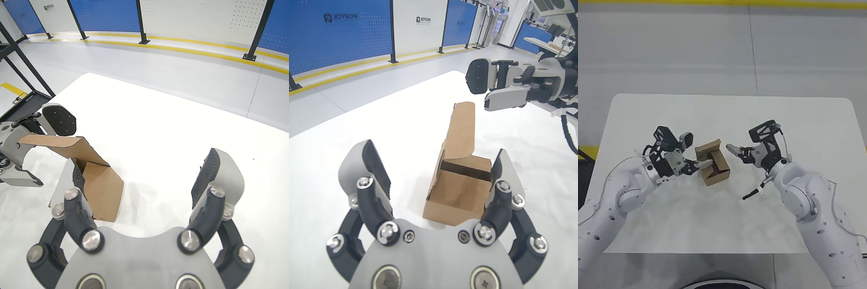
Give me the range from the camera to the spot at pixel x=259, y=73.
131.8 cm
Which is farther out, the carton @ x=104, y=185 or the spot at pixel x=171, y=162?
The spot at pixel x=171, y=162
Pick the nearer of the spot at pixel x=83, y=208 and the spot at pixel x=68, y=165.
The spot at pixel x=83, y=208
Which has more distance from the camera: the spot at pixel x=31, y=122 or the spot at pixel x=104, y=98?
The spot at pixel x=104, y=98
Give me the range from the camera to the spot at pixel x=214, y=60.
154.1 cm
The spot at pixel x=259, y=73 to the carton @ x=104, y=185, how far?
186.7 cm
